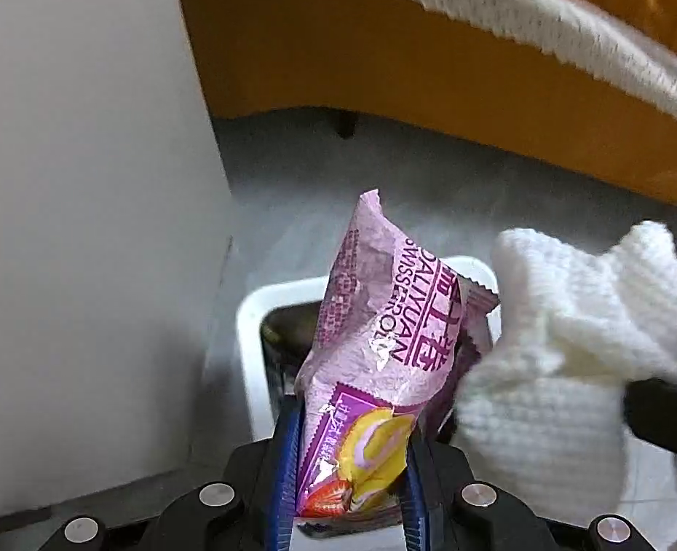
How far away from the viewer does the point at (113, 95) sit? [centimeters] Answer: 21.6 cm
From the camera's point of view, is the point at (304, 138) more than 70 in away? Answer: no
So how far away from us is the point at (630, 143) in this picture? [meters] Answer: 0.491 m
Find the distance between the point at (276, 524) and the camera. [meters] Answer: 0.070 m
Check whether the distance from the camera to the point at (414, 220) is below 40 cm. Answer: no
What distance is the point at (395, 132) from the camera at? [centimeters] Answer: 77.2 cm
